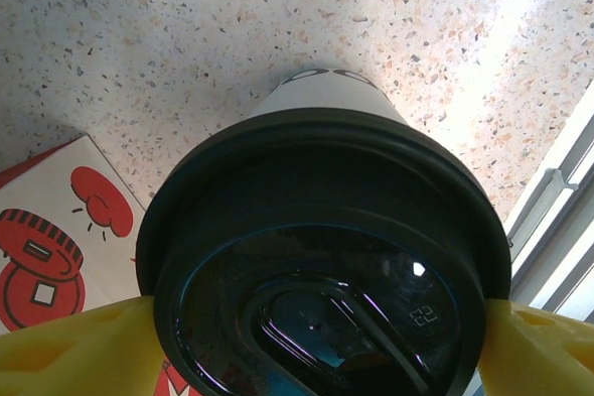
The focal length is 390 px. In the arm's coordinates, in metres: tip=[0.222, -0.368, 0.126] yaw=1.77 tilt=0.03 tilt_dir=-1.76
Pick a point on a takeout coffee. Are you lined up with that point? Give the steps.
Takeout coffee: pixel (323, 264)
Where the gripper would land: (318, 316)
Offset right in the picture ≈ 0.001 m
Offset up in the picture ≈ 0.021 m
Picture right, in the arm's axes = (cos(yaw), sin(yaw)) = (cos(1.77), sin(1.77)) = (-0.198, 0.980)
Picture up, in the arm's axes = (-sin(yaw), cos(yaw)) = (-0.980, -0.198)
Move = offset right × picture right + offset up × picture up = 0.001 × (-0.198, 0.980) + 0.021 × (-0.980, -0.198) = (-0.021, -0.003) m
Goal = tip + move = (0.222, -0.368) + (-0.021, -0.003) = (0.201, -0.371) m
Length of the move = √((-0.021)² + (-0.003)²) = 0.021 m
Lined up (within 0.02 m)? 0.021 ≥ 0.02, so no
